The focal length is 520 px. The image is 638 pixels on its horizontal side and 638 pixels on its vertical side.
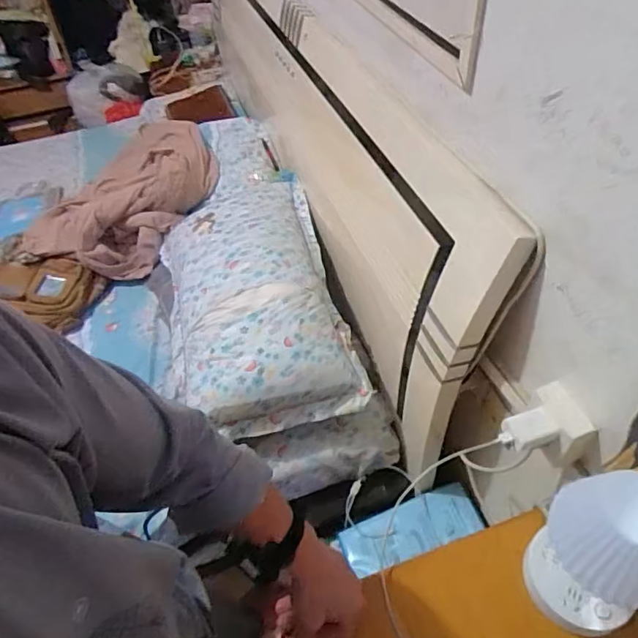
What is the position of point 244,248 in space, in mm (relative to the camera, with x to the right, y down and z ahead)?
(-177, -167, 1238)

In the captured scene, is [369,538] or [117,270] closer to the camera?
[369,538]

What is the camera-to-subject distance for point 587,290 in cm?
66.1

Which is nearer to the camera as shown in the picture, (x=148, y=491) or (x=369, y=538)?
(x=148, y=491)

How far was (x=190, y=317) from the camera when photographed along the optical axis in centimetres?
119.9

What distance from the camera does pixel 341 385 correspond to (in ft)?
3.583

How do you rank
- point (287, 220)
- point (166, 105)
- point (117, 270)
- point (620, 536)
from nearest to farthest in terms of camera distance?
point (620, 536) < point (287, 220) < point (117, 270) < point (166, 105)

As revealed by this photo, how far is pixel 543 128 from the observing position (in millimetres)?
651

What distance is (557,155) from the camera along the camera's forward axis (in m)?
0.642

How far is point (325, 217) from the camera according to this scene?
1474mm

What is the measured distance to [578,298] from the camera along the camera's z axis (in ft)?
2.224

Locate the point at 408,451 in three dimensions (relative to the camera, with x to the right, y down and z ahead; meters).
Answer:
(0.206, 0.303, 1.204)

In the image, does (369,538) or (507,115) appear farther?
(369,538)

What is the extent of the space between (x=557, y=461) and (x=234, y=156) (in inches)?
52.62

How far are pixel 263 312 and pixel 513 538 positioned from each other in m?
0.636

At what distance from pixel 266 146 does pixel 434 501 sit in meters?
1.231

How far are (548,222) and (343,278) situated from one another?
0.784 meters

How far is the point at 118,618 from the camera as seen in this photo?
1.083ft

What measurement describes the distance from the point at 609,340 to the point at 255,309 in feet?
2.251

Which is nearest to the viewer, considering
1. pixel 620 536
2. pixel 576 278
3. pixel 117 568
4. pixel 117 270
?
pixel 117 568

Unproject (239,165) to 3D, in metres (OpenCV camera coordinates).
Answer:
(-0.248, -0.479, 1.640)

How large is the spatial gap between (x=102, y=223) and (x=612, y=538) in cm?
147.6

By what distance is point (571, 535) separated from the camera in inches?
21.98
